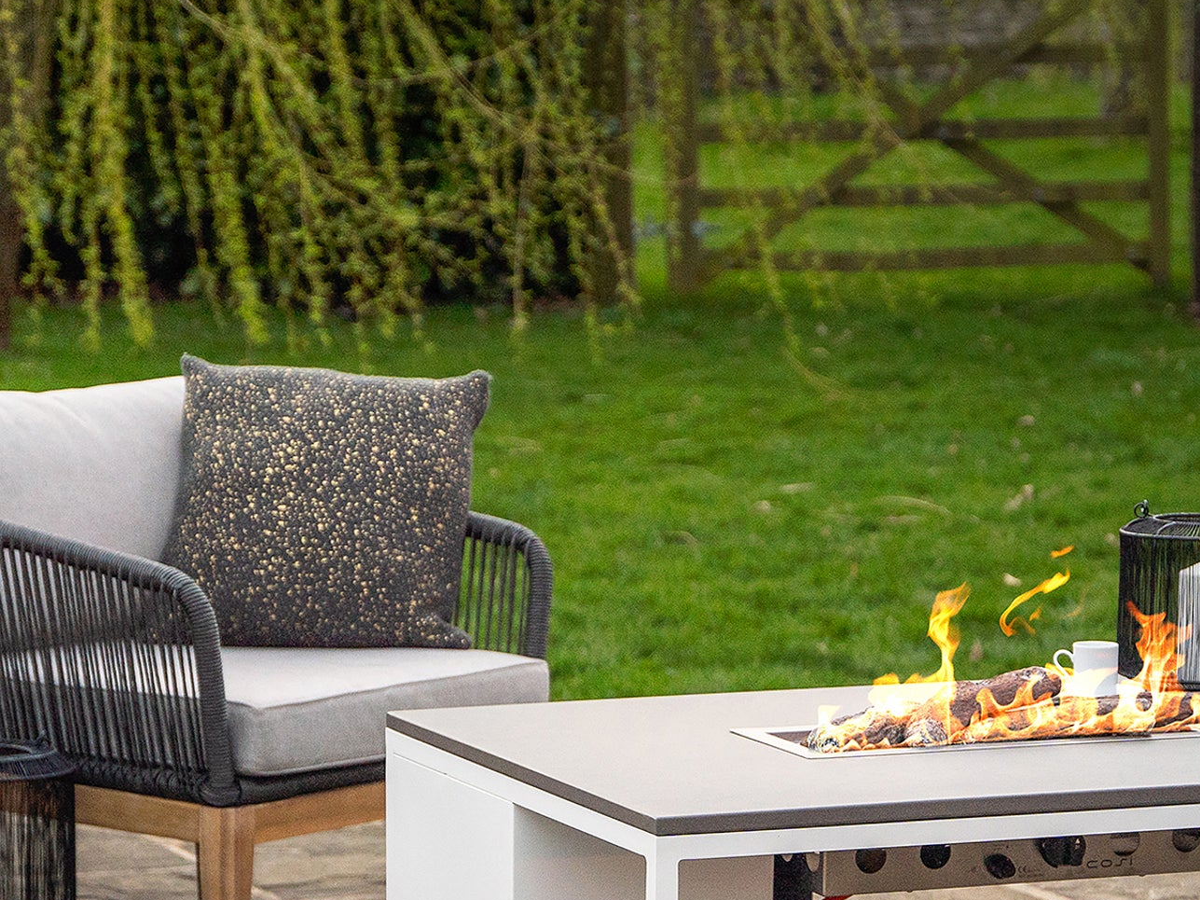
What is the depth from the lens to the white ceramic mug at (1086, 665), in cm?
664.2
